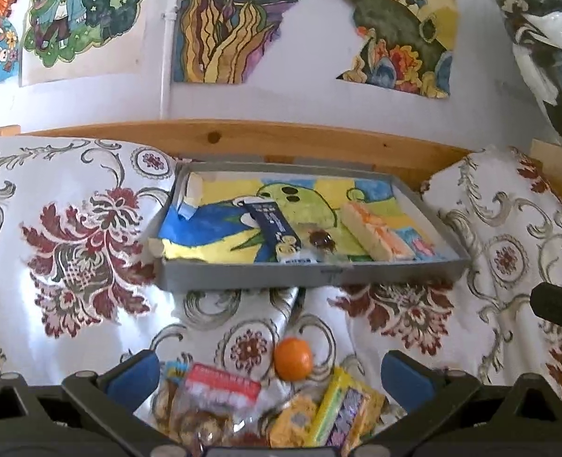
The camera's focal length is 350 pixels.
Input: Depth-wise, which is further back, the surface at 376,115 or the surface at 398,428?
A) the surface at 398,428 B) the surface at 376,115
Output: B
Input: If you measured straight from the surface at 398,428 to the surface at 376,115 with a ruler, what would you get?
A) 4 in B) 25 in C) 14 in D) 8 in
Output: B
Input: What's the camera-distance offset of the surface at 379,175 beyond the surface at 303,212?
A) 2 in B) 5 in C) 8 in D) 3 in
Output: D
